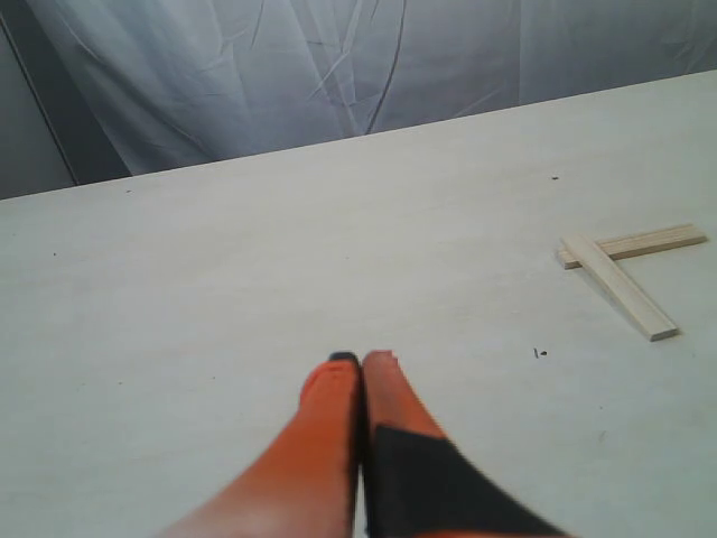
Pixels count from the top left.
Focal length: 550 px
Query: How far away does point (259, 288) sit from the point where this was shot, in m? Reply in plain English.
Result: The distance between the lens and point (259, 288) is 0.448 meters.
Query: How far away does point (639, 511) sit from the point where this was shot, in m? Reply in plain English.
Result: The distance between the lens and point (639, 511) is 0.264 meters.
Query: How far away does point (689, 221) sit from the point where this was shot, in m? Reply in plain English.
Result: The distance between the lens and point (689, 221) is 0.452 meters.
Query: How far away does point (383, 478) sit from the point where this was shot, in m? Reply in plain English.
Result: The distance between the lens and point (383, 478) is 0.073 meters.
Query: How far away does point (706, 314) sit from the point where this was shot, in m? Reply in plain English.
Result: The distance between the lens and point (706, 314) is 0.365 meters.
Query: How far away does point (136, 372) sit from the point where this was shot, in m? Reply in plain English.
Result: The distance between the lens and point (136, 372) is 0.385 meters.
